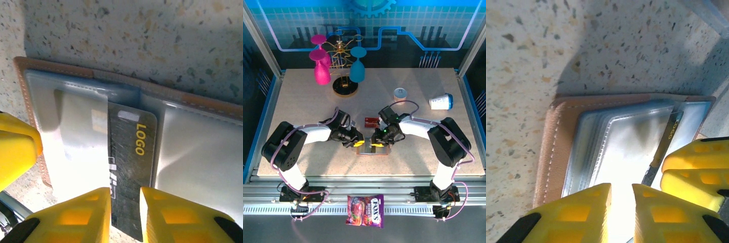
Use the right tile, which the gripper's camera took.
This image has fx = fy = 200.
Give the 3D distance separating the card holder at [550, 151] and the spot at [507, 125]. In m, please.
0.020 meters
If you measured from the camera, would the spot at [722, 93] or the spot at [619, 52] be closer?
Should be the spot at [619, 52].
Range to the card holder at [550, 151]? In m, please.
Close to 0.077 meters.
From this vantage point, how far off is the spot at [581, 130]? In m, please.
The spot at [581, 130] sits about 0.079 meters away.
Tell me how far into the scene the spot at [507, 125] sits, measured from the camera. In m, please.
About 0.064 meters from the camera.
what depth is the spot at [574, 134] at
In m, please.
Estimated at 0.080 meters.
